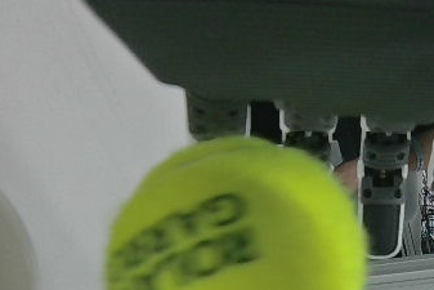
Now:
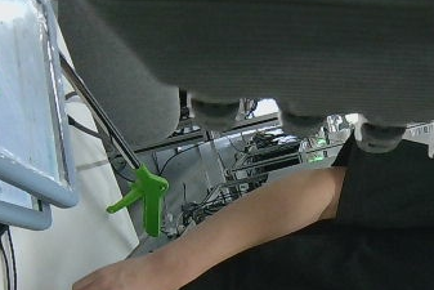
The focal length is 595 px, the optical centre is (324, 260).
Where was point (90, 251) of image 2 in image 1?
out of view
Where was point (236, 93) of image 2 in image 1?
on the gripper
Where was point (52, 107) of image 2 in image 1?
out of view
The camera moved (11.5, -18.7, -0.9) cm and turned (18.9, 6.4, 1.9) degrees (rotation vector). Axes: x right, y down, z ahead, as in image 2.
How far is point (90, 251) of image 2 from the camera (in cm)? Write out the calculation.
Match in image 1: out of view, so can't triangulate
Estimated depth: about 101.7 cm
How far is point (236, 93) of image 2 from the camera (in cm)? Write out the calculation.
Match in image 1: it moves with the camera, so can't triangulate
Estimated depth: about 10.5 cm
